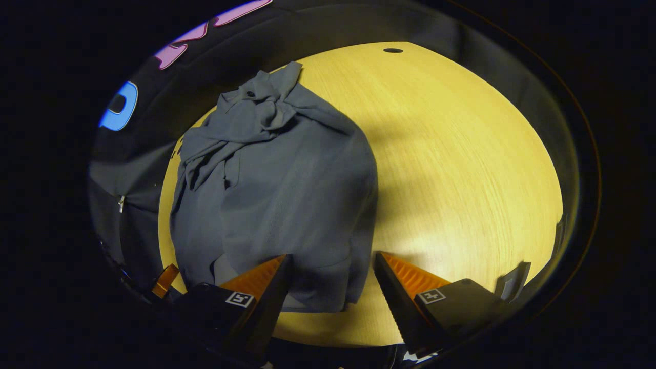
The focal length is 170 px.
**Question:** What distance is the spot at [357, 82] from the camera at? Report lengths in meters.
**Answer:** 0.235

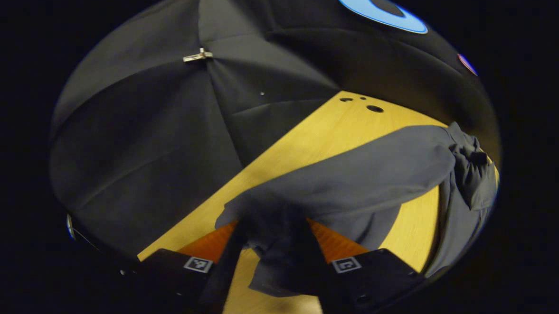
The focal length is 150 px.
**Question:** What distance is the spot at [395, 141] from the camera at? Report lengths in meters.
**Answer:** 0.235

